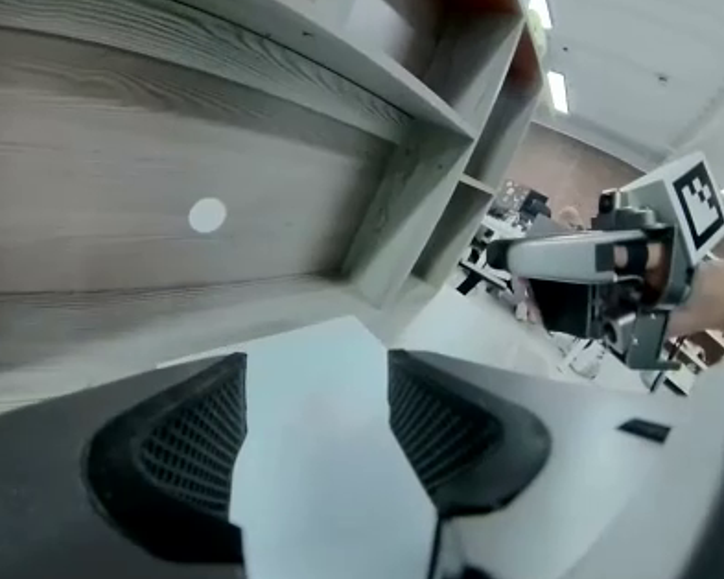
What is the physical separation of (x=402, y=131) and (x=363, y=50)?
285mm

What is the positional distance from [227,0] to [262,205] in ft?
0.854

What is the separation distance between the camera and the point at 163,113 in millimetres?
187

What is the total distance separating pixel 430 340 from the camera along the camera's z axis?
1.729 feet

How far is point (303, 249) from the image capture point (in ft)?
1.540

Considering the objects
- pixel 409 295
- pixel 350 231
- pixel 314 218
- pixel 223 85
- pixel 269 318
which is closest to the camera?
pixel 223 85

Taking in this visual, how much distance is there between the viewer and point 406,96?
0.266m

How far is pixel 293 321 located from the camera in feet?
1.330

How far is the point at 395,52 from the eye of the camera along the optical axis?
1.054ft

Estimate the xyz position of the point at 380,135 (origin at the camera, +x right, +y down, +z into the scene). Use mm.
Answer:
(36, -241, 398)

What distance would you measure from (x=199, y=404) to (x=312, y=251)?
1.428 feet

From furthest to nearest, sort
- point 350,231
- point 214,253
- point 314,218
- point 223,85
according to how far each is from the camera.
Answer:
point 350,231 → point 314,218 → point 214,253 → point 223,85

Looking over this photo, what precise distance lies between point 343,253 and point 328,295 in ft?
0.356

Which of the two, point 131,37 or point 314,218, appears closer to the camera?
point 131,37

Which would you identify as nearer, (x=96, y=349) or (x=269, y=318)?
(x=96, y=349)

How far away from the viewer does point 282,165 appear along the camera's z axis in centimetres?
32.9

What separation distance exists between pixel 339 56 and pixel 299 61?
2.91 inches

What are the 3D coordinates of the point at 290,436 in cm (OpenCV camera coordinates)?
(-5.3, 11.9, 21.4)

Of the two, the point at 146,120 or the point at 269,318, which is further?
the point at 269,318

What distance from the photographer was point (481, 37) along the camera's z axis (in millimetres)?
317

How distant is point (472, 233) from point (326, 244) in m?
0.368

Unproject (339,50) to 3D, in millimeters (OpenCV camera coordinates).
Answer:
(-11, -188, 169)

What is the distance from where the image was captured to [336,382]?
282mm
